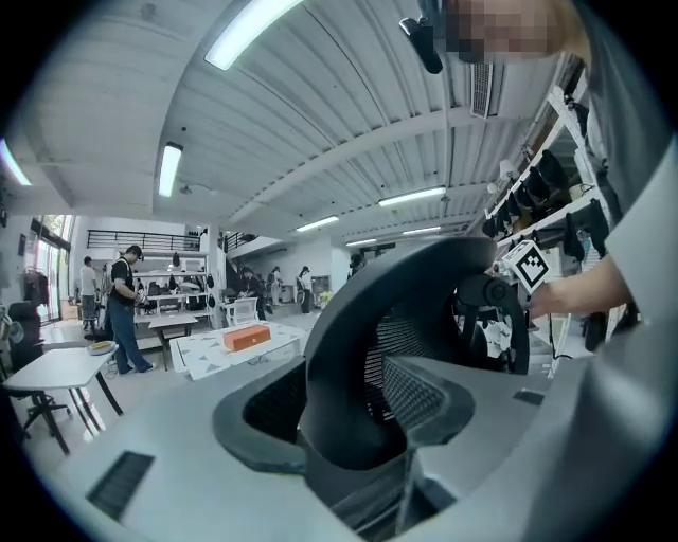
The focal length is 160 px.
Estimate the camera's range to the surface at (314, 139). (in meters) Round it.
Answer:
1.67m
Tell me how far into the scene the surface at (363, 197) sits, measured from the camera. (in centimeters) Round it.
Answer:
333cm
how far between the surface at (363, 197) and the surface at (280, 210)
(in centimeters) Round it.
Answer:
200cm
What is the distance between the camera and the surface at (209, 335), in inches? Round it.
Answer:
37in
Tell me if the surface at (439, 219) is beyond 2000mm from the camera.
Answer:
yes
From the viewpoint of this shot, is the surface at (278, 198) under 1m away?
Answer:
no
